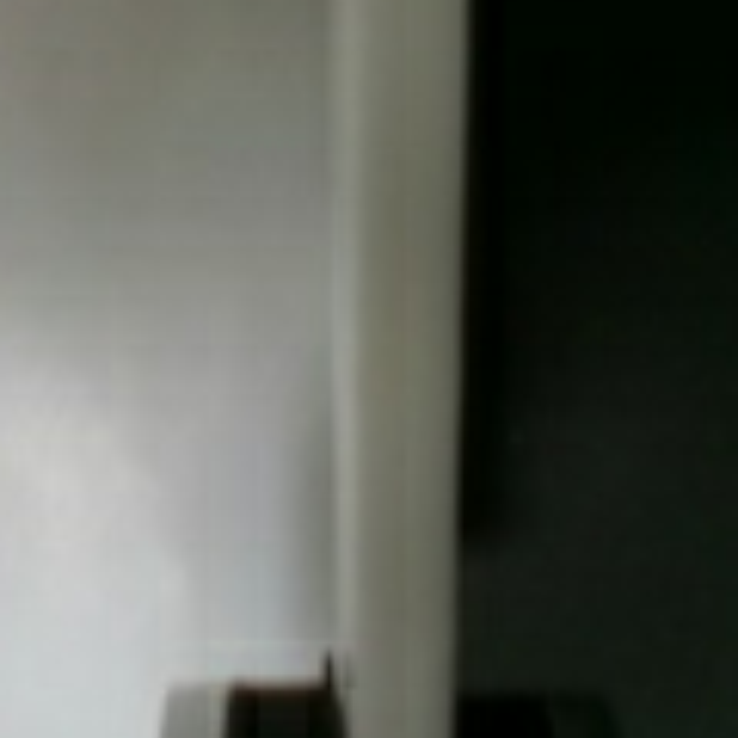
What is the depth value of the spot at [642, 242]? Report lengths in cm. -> 9.2
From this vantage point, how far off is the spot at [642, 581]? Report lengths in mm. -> 101
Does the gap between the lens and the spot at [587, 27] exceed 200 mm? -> No.
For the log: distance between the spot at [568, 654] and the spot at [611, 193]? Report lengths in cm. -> 2.8
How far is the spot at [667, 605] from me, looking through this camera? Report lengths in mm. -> 102
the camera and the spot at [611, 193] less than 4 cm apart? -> No.
